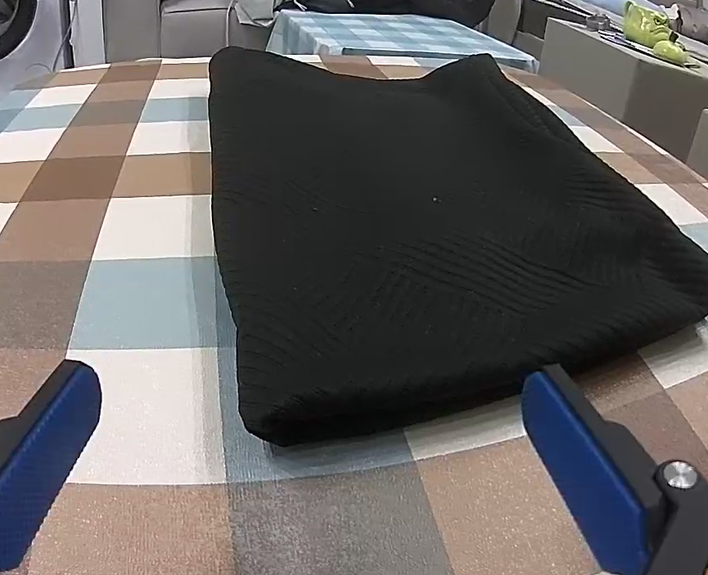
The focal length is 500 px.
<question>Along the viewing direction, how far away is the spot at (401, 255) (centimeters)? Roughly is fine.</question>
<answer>26</answer>
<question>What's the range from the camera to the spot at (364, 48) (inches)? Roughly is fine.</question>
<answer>43</answer>
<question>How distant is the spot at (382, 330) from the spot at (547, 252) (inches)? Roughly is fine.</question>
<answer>5</answer>
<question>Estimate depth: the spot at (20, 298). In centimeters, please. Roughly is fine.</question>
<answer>22</answer>
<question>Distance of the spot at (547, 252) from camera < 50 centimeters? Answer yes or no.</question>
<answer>Yes</answer>
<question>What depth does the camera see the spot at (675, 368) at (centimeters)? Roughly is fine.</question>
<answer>24</answer>
